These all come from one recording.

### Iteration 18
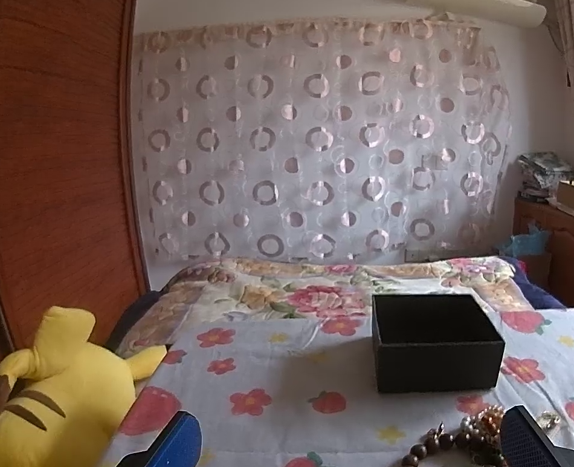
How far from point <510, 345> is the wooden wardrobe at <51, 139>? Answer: About 3.6 feet

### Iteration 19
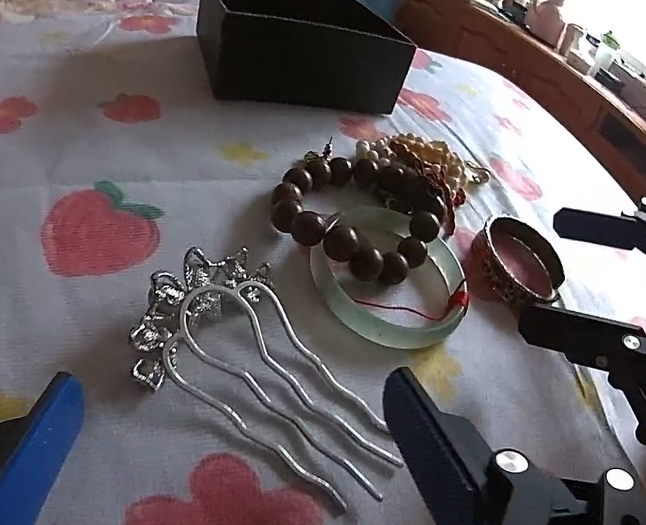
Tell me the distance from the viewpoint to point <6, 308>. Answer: About 0.4 feet
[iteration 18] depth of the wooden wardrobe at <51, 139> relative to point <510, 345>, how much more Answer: About 1.4 feet
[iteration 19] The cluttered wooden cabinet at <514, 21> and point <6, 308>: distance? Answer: About 6.7 feet
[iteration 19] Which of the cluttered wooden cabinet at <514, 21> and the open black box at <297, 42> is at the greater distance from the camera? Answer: The cluttered wooden cabinet
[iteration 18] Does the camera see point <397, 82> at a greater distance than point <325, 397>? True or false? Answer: True
